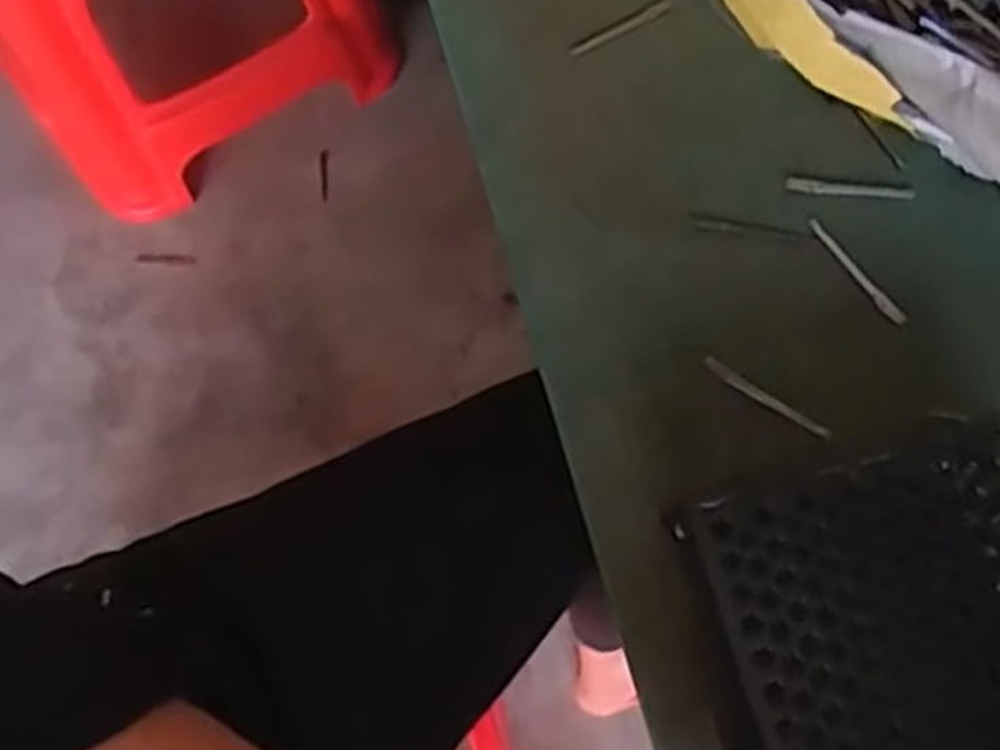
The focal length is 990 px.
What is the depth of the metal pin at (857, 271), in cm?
49.6
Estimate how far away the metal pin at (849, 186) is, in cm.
51.1
